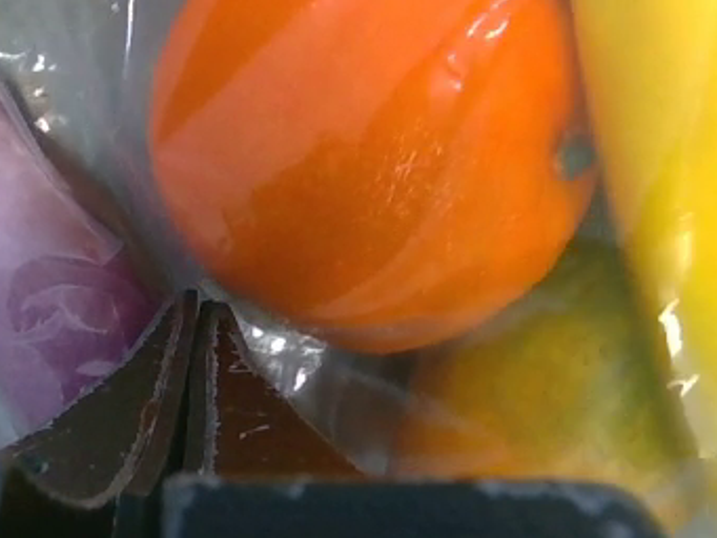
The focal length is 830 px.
Tell me the distance between the camera and point (221, 366). In cm, please. 10.8
Need to know if point (524, 520) is further from the camera than point (259, 162). (Y/N) N
Find the distance between point (148, 291) and the camera. In cm, please. 14.2
Measure how far point (221, 366) and point (85, 83) are from each other. In cm, please. 6.8
